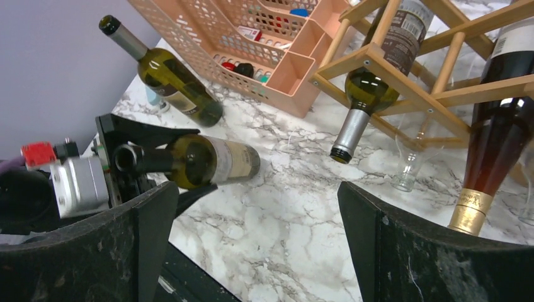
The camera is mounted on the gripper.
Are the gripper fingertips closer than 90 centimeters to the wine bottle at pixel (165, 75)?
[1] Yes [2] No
1
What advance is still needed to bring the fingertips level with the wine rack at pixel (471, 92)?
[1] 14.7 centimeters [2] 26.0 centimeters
1
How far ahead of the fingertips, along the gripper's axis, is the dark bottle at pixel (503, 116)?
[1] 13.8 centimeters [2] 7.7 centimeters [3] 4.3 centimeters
1
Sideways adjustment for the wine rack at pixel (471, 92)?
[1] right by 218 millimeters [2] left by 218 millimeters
1
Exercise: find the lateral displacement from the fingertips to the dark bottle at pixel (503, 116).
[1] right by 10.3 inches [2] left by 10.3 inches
1
